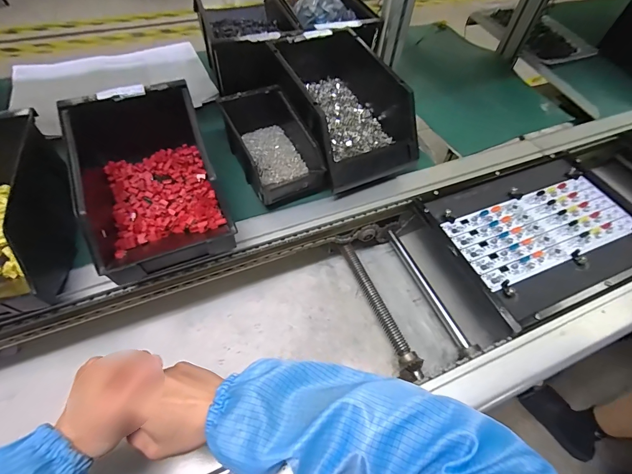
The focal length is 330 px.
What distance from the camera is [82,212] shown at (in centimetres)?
33.8

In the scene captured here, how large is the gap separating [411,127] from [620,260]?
35.2 centimetres

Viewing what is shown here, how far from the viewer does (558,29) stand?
793 mm

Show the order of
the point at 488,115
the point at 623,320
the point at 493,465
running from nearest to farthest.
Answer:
the point at 493,465, the point at 623,320, the point at 488,115

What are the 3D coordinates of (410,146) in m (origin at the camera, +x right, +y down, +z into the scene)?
(0.146, -0.140, 0.507)

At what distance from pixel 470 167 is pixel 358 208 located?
0.718 feet

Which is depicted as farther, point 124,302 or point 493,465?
point 124,302

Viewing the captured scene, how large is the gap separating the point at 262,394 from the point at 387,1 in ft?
2.08

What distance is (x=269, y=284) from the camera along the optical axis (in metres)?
0.54

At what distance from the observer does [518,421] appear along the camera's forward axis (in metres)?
1.02

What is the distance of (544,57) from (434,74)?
10.95 inches

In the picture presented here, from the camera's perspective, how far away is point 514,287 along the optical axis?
0.44 metres

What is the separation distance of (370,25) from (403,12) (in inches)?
2.28

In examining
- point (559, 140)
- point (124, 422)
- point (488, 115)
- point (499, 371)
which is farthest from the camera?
point (488, 115)

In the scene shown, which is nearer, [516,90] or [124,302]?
[124,302]

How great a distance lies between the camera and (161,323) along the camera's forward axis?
501 mm

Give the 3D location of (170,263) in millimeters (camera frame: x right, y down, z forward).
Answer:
(-175, 32, 396)

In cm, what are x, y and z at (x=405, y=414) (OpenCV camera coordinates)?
(7.3, 14.4, 26.7)

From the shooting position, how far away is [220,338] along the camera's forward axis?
0.49 m

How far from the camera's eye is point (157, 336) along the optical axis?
488 millimetres

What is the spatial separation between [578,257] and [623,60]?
616 millimetres

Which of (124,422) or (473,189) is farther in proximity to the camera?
(473,189)

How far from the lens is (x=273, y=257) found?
1.615 ft
